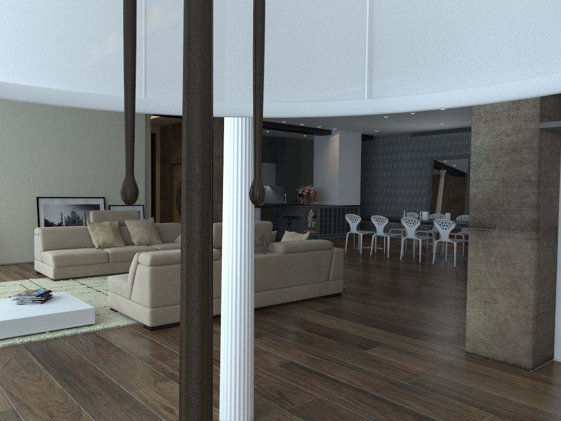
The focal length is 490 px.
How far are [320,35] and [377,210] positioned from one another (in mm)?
14347

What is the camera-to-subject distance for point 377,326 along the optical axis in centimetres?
465

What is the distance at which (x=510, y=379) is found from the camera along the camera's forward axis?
11.0 feet

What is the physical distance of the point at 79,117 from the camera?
887 cm

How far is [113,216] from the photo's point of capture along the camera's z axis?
7817mm

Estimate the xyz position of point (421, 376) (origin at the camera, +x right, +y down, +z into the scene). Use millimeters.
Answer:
(980, 1155, 3375)

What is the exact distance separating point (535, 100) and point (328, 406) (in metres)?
2.53

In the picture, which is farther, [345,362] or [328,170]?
[328,170]

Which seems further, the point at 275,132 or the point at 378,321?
the point at 275,132

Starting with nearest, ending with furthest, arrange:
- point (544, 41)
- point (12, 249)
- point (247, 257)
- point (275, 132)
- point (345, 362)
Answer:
point (544, 41) → point (247, 257) → point (345, 362) → point (12, 249) → point (275, 132)

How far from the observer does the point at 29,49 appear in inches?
20.3

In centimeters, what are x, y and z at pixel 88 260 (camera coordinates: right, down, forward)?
(-272, 70, 688)

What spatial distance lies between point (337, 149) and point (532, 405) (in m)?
10.8

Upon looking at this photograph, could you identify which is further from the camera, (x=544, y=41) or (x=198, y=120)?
(x=544, y=41)

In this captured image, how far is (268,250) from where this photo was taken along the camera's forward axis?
5546 mm

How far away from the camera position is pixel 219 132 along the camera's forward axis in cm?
1085

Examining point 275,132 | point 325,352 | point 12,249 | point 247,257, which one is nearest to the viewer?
point 247,257

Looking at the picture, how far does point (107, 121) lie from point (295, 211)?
5375mm

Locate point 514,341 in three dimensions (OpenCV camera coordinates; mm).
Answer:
(1722, 967, 3581)

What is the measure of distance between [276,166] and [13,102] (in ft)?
27.7

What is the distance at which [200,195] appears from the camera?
25cm

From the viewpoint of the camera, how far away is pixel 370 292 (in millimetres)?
6238

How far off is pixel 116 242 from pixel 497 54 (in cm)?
754
